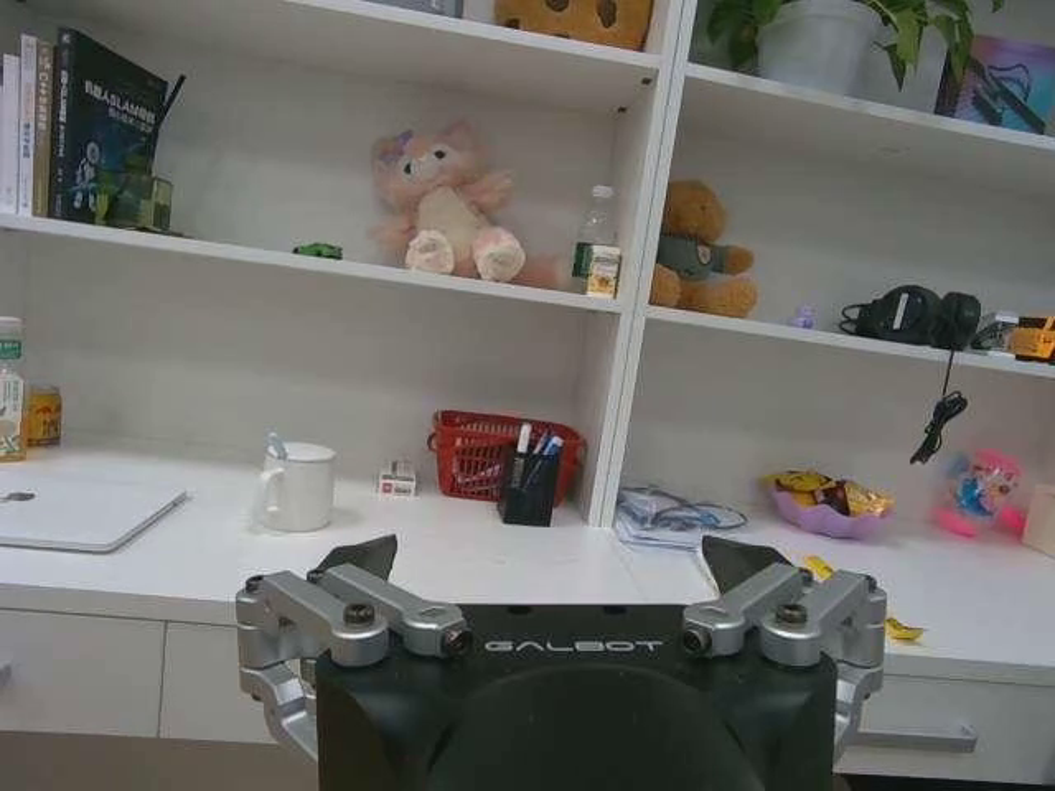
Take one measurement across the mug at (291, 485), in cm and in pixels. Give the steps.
Real size ~ 9.4 cm
Edges: (260, 479), (333, 495)
Size in pixels = sqrt((333 - 260)**2 + (495 - 479)**2) = 75 px
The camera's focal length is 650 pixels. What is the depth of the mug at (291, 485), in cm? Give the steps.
Depth = focal length * real size / size in pixels = 650 * 9.4 / 75 = 81.5 cm
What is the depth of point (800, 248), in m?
1.213
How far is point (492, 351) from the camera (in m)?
1.172
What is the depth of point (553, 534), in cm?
92.8
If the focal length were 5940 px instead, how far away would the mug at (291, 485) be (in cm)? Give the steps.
Depth = focal length * real size / size in pixels = 5940 * 9.4 / 75 = 744.5 cm
